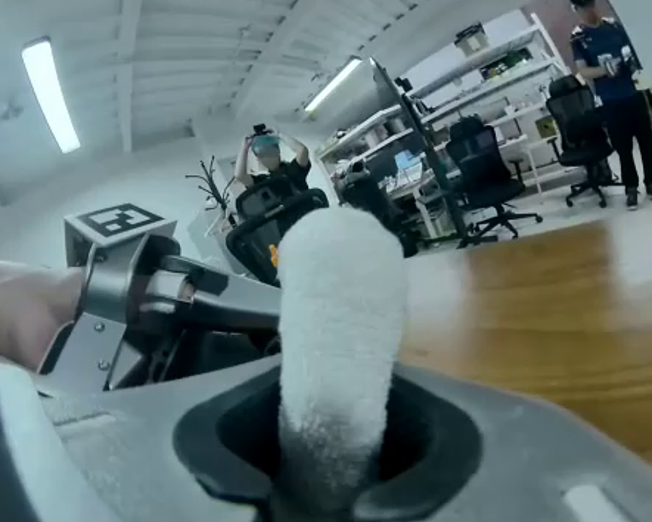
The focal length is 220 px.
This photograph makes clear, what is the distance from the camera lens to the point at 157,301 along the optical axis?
11.7cm

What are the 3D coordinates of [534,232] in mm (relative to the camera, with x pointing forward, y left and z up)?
(1433, -1742, 209)

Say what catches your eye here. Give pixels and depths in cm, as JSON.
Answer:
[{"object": "cloth", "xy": [335, 308], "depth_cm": 6.7}]

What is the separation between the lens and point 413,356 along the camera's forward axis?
25.4 centimetres

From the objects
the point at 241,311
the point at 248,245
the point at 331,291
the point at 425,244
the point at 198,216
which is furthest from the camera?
the point at 425,244

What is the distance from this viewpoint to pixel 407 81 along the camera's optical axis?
360.3 centimetres

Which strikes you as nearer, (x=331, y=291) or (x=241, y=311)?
(x=331, y=291)

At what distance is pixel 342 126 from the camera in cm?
396.6

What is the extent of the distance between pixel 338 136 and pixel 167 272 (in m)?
3.976

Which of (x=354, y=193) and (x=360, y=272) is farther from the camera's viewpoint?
(x=354, y=193)

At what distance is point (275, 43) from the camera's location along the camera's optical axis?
1.749m

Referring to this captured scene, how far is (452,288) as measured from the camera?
13.03 inches

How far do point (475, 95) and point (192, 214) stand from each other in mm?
3816

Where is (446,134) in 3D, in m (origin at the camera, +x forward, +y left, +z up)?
(2.593, -1.684, 1.746)

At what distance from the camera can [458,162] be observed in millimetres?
1884

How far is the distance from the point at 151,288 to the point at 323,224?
0.392ft

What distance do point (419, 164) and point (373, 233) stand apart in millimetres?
2746

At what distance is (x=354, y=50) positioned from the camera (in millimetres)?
2514
